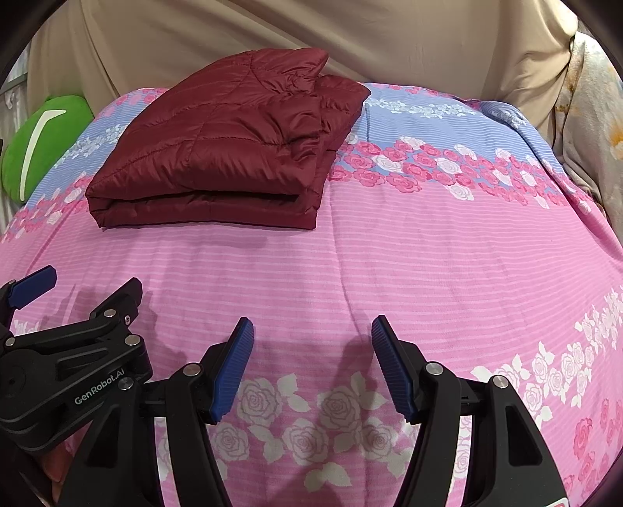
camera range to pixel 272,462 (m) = 0.085
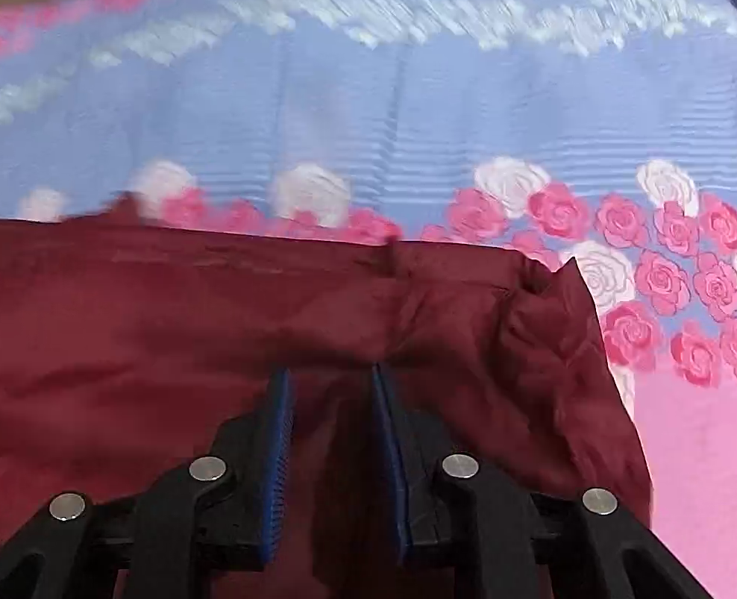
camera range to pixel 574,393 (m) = 0.128
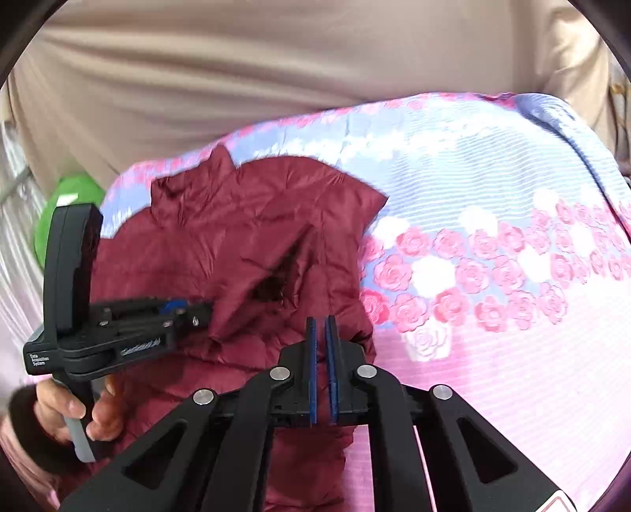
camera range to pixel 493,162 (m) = 0.213
